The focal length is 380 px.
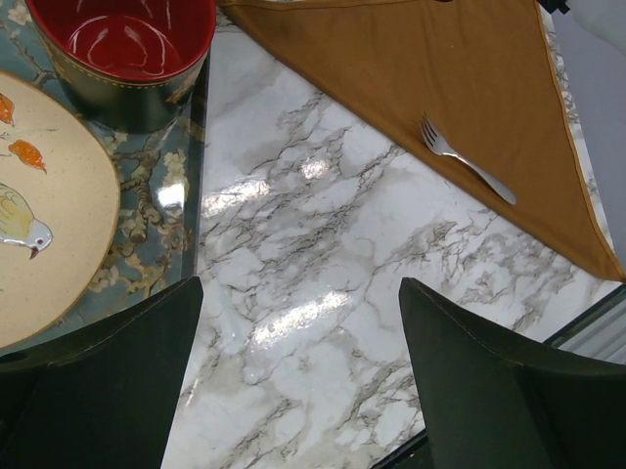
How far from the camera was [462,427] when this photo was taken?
0.296ft

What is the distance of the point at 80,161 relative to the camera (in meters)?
0.294

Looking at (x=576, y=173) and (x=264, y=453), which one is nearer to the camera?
(x=264, y=453)

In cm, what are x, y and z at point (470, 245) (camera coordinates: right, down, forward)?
(19.7, 0.8, 48.3)

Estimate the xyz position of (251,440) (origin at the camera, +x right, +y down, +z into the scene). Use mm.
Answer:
(-61, 193, 364)

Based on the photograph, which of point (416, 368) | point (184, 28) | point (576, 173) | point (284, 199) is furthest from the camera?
point (576, 173)

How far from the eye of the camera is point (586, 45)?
0.564 m

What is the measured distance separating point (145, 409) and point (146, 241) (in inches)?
9.89

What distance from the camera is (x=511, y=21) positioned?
0.528 metres

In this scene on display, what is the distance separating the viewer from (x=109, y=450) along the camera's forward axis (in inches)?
3.36

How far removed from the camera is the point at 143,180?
329 millimetres

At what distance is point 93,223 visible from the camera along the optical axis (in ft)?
0.964

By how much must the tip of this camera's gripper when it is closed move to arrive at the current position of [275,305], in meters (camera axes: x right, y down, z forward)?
(-0.033, 0.047, 0.229)

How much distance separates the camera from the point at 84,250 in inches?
11.45

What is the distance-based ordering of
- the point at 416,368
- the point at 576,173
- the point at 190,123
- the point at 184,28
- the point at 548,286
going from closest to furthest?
the point at 416,368 → the point at 184,28 → the point at 190,123 → the point at 548,286 → the point at 576,173

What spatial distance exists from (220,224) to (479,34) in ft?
1.396

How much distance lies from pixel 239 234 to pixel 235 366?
125mm

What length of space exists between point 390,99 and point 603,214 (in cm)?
41.8

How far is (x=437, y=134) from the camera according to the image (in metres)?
0.458

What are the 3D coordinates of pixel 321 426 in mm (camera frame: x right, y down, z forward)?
(6, 193, 393)

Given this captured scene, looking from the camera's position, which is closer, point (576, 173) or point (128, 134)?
point (128, 134)

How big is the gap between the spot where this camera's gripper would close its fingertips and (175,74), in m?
0.171

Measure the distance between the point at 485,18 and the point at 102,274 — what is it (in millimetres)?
554

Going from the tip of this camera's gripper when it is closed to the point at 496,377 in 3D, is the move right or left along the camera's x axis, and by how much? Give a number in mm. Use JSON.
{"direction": "right", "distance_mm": 41}

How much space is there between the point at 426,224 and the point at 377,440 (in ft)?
0.823

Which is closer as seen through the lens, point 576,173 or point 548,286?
point 548,286

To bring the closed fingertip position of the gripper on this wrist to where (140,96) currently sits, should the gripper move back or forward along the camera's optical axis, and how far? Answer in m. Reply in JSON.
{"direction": "forward", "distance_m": 0.101}
